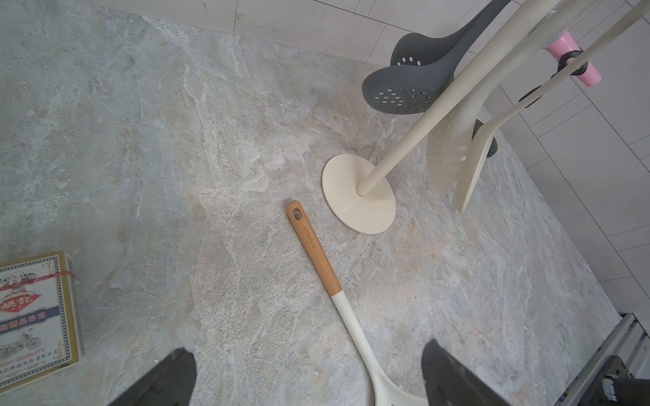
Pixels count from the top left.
* **excess range of the point at (517, 201) relative to the playing-card box @ (20, 319):** 47 cm.
* **foreground pick, the point at (147, 404) vs the point at (168, 204):** The point at (147, 404).
* **the point at (162, 20) observed depth:** 38 cm.
* **the point at (120, 400) depth estimate:** 6 cm.
* **distance from camera to the point at (306, 116):** 43 cm.
* **distance camera to the point at (591, 365):** 47 cm.
* **the playing-card box @ (20, 319)–the point at (591, 365) distance:** 82 cm.
